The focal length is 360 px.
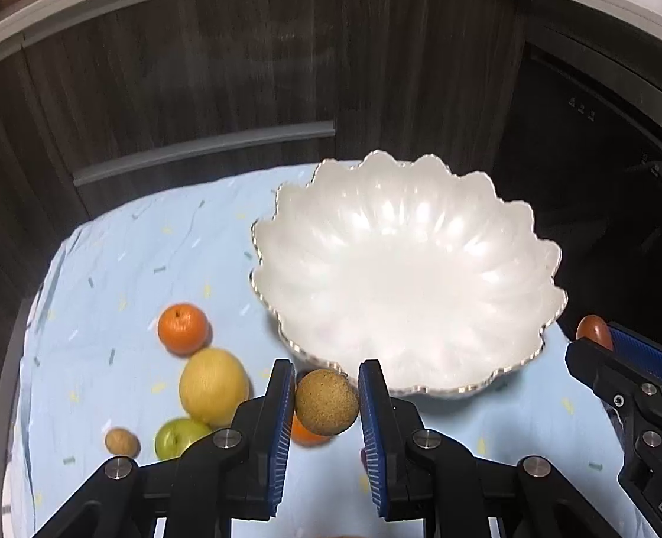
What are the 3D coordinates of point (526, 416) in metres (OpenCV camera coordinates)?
(0.170, 0.126, 0.262)

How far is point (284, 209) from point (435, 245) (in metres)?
0.171

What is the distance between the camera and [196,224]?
1.389 feet

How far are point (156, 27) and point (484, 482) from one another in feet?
2.334

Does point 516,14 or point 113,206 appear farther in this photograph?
point 113,206

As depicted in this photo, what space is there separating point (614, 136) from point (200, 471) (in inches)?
27.08

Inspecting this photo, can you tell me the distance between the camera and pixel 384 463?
69 millimetres

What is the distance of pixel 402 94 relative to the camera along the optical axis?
0.695 metres

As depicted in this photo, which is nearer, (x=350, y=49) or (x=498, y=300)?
(x=498, y=300)

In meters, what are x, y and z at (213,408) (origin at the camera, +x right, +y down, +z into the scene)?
(-0.085, 0.100, 0.238)

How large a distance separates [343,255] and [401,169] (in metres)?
0.124

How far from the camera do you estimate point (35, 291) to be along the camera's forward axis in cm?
82.3

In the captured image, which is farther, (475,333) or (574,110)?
(574,110)

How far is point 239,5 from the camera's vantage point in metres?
0.492

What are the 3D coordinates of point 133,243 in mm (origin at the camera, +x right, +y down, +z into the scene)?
(-244, -33, 402)

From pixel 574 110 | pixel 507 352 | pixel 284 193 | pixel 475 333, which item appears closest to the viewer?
pixel 507 352

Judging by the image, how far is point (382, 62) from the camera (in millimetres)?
635

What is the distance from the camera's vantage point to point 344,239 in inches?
15.65

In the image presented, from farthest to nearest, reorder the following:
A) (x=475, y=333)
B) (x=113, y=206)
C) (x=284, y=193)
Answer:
1. (x=113, y=206)
2. (x=284, y=193)
3. (x=475, y=333)

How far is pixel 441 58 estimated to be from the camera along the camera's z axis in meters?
0.642

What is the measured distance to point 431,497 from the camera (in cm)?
6.0

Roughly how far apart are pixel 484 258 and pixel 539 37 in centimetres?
55.1

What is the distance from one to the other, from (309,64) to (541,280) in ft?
1.829
